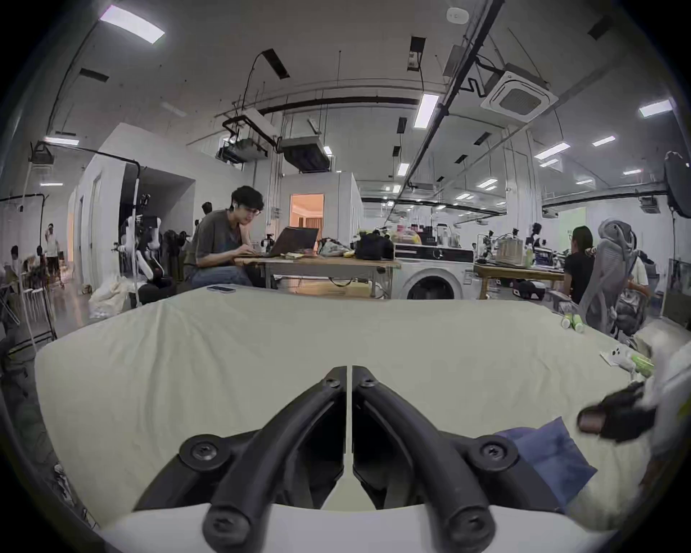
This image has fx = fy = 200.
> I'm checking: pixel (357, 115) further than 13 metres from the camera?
No.
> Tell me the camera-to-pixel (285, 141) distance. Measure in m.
4.53 metres from the camera.
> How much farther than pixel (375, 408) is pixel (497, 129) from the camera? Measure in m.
Approximately 4.37 metres.
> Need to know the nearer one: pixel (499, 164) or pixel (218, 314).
Pixel (218, 314), it seems.
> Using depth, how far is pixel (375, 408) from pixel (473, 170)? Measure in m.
Best guess: 9.25 metres.
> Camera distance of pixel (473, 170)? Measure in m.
It's about 6.46 metres away.
